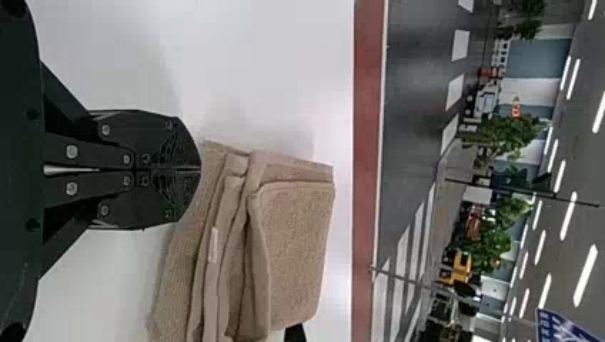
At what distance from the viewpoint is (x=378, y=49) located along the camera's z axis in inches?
107.76

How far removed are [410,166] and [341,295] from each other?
3.965m

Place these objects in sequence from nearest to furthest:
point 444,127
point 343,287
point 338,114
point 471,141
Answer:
point 338,114
point 343,287
point 444,127
point 471,141

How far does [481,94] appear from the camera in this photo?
8.306 meters

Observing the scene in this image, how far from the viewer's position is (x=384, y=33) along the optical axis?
278.0 centimetres

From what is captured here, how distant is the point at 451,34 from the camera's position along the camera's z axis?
17.601 ft

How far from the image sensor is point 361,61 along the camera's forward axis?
2483 millimetres

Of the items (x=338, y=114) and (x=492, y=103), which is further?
(x=492, y=103)

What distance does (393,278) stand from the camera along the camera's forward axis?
4.579 metres

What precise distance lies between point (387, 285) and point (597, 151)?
544.5 centimetres

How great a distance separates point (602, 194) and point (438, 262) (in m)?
4.063

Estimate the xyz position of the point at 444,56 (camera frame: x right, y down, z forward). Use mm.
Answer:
(2370, -1900, 5131)

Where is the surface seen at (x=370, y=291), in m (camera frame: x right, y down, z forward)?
(0.821, 1.480, 3.740)

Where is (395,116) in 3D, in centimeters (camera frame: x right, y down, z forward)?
(103.0, -59.3, 340.7)

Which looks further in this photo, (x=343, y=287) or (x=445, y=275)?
(x=445, y=275)

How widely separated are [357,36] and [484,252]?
9.578 m

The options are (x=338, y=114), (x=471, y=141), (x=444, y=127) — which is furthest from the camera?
(x=471, y=141)

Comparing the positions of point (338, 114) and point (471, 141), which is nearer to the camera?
point (338, 114)

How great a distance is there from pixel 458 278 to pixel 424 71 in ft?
21.857

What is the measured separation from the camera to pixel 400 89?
11.109ft

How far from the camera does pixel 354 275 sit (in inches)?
124.79

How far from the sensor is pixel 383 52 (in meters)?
2.829

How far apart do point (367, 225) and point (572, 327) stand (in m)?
1.892
